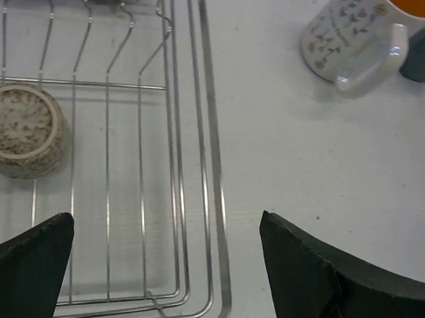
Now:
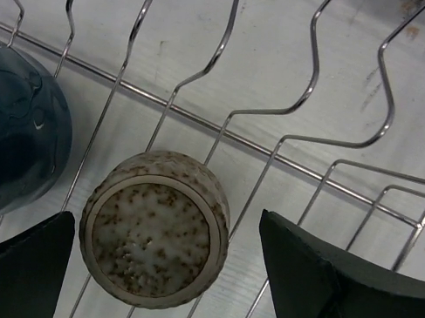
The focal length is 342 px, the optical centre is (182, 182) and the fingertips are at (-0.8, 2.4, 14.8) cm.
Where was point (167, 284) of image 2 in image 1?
[37, 142]
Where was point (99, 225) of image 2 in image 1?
out of view
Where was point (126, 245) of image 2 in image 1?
[3, 132]
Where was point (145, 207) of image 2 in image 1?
[6, 107]
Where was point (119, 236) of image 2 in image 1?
out of view
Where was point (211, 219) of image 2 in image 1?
[44, 97]
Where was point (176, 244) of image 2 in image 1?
[32, 120]
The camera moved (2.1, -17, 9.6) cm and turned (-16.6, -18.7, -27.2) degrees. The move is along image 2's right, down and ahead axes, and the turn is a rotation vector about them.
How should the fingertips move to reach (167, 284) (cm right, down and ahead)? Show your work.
Match in image 1: (37, 142)
Lens distortion: small
Corrected for the turn = (37, 142) rotated by (16.6, 18.7, 27.2) degrees = (204, 5)
Parallax in y = 5 - 284 = -279 px
Pixels from centre = 5 - 182 = -177 px
Depth = (focal length · move down - pixels from centre · move ahead) / parallax = (342 · (-17) - (-177) · 9.6) / (-279) = (-5814 - (-1699.2)) / (-279) = -4114.8 / (-279) = 14.7 cm
Right of the camera = (x - centre x) · depth / focal length = (167 - 182) · 14.7 / 342 = -0.6 cm
Down from the camera = (y - centre y) · depth / focal length = (284 - 182) · 14.7 / 342 = 4.4 cm
From the fingertips = (right, down, depth) - fingertips = (-0.6, 4.4, 14.7) - (-0.8, 2.4, 14.8) = (0.2, 2.0, -0.1) cm
Is that point where the fingertips would close? maybe
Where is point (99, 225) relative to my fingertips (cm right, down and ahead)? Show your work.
Match in image 1: out of view, so can't triangulate
Depth by eye ≈ 14.4 cm
Right of the camera = (x - centre x) · depth / focal length = (99 - 182) · 14.4 / 342 = -3.5 cm
Down from the camera = (y - centre y) · depth / focal length = (225 - 182) · 14.4 / 342 = 1.8 cm
From the fingertips = (right, down, depth) - fingertips = (-3.5, 1.8, 14.4) - (-0.8, 2.4, 14.8) = (-2.7, -0.6, -0.4) cm
Is that point where the fingertips would close? maybe
